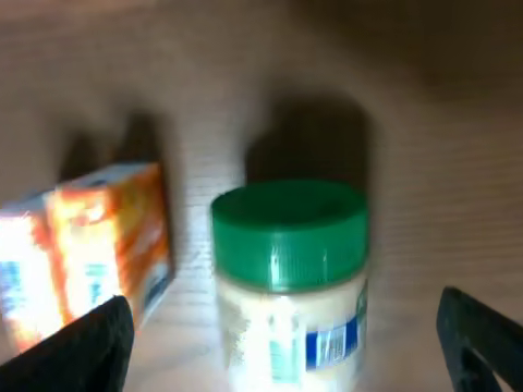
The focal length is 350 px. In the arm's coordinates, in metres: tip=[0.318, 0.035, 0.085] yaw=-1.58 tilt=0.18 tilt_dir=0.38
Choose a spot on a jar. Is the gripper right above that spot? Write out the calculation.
Jar: at (289, 271)
Going straight down, the gripper lands at: (284, 273)
Error right in the image ≈ 0.001 m
Error up in the image ≈ 0.001 m
Image right, in the arm's axes = (cos(yaw), sin(yaw)) = (cos(-1.58), sin(-1.58)) = (-0.009, -1.000)
Image up, in the arm's axes = (-sin(yaw), cos(yaw)) = (1.000, -0.009)
Move = error right × image right + error up × image up = 0.001 × (-0.009, -1.000) + 0.001 × (1.000, -0.009) = (0.001, -0.001) m
Target = tip + move = (0.318, 0.035) + (0.001, -0.001) = (0.319, 0.034) m
Distance to move = √(0.001² + (-0.001)²) = 0.001 m
Lined up (within 0.02 m)? 0.001 < 0.02, so yes
